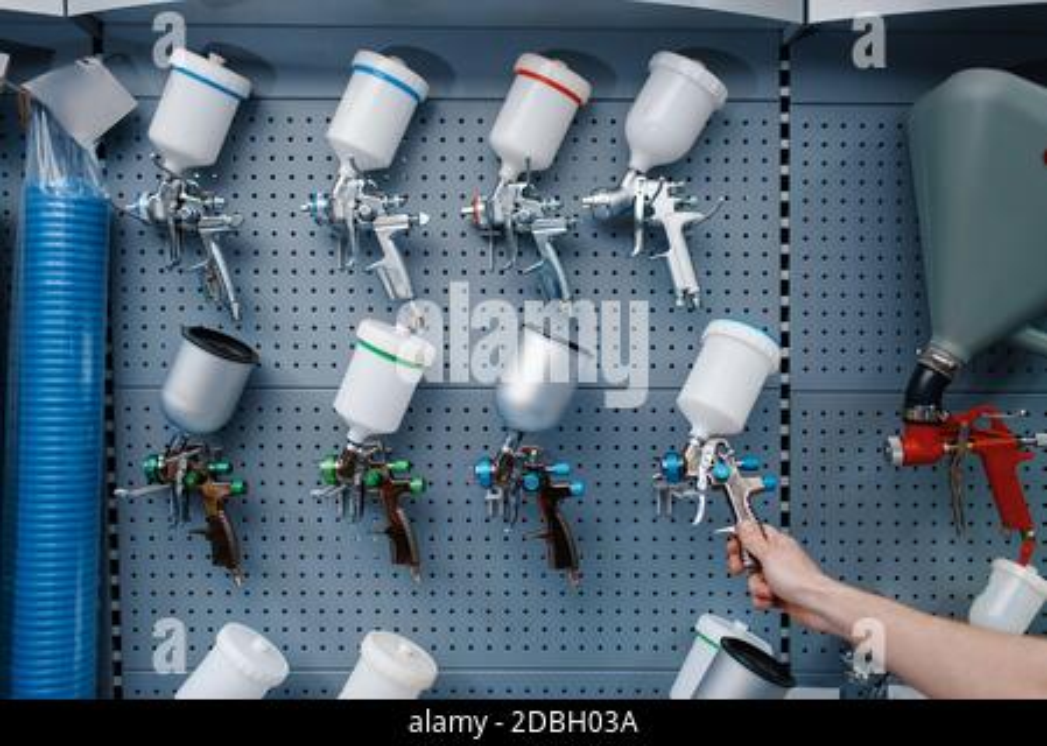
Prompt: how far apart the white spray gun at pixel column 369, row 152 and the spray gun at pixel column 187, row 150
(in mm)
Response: 222 mm

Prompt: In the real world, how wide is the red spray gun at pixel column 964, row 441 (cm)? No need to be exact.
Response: 17 cm

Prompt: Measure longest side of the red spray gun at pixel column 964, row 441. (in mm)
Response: 255 mm

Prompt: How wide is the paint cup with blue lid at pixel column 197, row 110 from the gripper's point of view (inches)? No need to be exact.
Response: 4 in

